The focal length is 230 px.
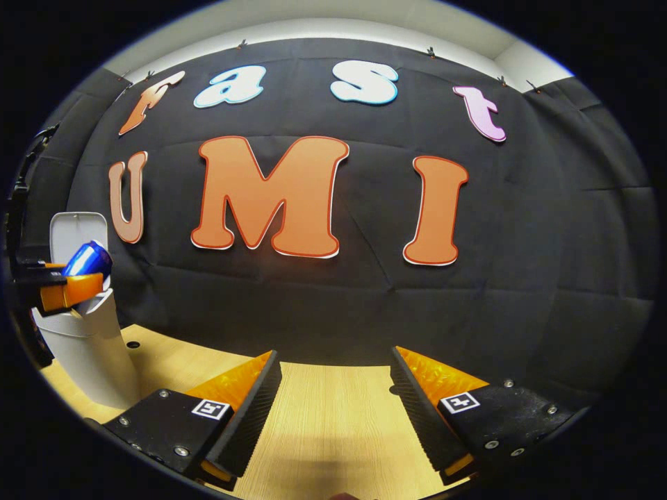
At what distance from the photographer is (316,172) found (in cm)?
44.9

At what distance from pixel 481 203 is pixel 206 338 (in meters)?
0.865

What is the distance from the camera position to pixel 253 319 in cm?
50.3

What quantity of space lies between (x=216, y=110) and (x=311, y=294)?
629mm

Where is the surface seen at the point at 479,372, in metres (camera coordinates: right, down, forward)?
(0.518, 0.478, 0.540)

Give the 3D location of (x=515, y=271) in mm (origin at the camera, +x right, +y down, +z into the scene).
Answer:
(544, 68, 495)

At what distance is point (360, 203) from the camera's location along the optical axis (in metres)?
0.465

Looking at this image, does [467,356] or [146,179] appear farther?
[467,356]

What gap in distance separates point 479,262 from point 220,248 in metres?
0.639

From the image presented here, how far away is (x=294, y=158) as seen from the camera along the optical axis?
445 mm

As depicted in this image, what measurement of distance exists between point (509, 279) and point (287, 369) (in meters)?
0.699

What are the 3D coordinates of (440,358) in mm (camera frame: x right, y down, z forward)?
(324, 365, 539)

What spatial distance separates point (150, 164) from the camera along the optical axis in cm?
43.6

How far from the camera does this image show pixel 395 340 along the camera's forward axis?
525 mm

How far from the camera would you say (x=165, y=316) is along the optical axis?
49.9cm

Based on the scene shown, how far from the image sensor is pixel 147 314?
49.6cm

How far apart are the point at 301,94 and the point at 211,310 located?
0.684 metres

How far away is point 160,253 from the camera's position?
0.462 metres

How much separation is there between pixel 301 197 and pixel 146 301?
23.04 inches
